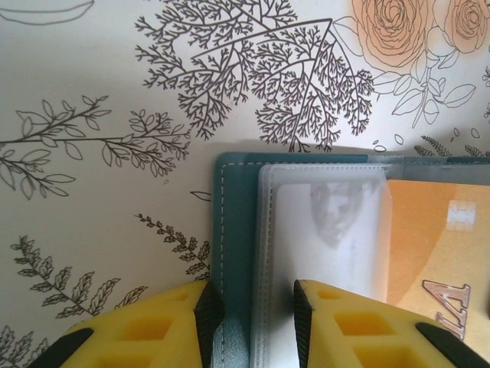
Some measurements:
[request] How far to the left or right of where the gripper is pointing is the card holder at x=324, y=215 in metres? No need to be exact.
[reply] Just about 0.02 metres right.
[request] How far to the left or right of where the gripper is pointing is the tan credit card in metres? No need to be exact.
[reply] Just about 0.06 metres right.
[request] How far does the hand have to reach forward to get level with the tan credit card in metres? No need to be exact.
[reply] Still 0.01 metres.
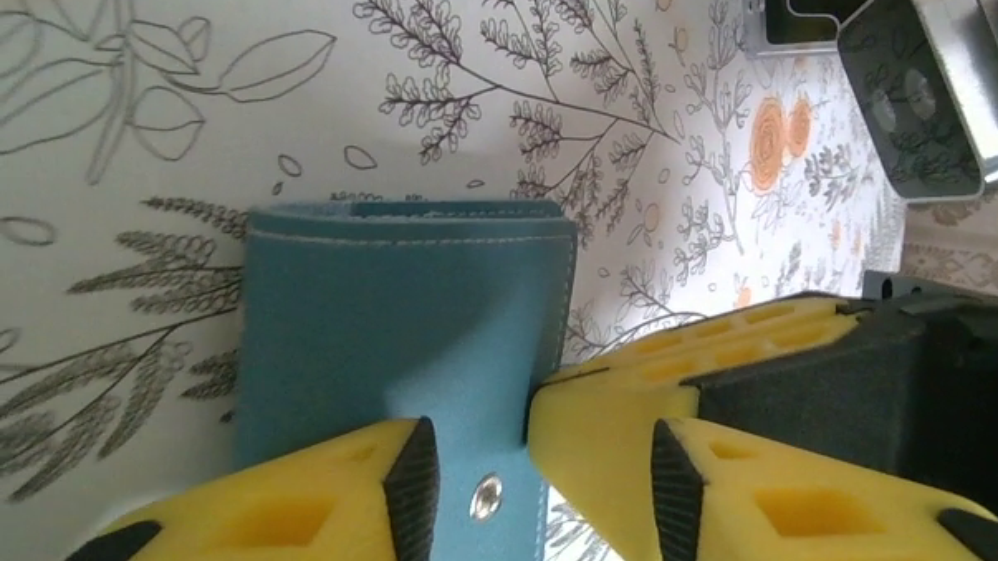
[request] How far to the left or right of where the gripper is pointing is the teal card holder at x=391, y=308 in metres? No need to be exact.
[reply] Just about 0.02 metres left.
[request] How far does the hand have to reach forward to get level with the teal card holder in metres? No need to be exact.
[reply] Still 0.01 metres.
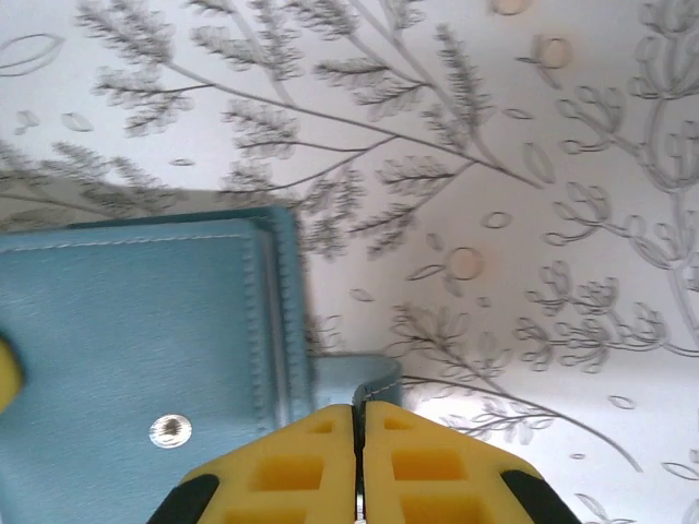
[request] How far to the left or right of where the gripper is pointing is the round metal snap in metres? No need to be exact.
[reply] Just about 0.05 metres left.
[request] How far does the hand have to reach forward to get level with the small teal-blue leather-look wallet in metres? No need to be exact.
[reply] Still 0.02 metres.
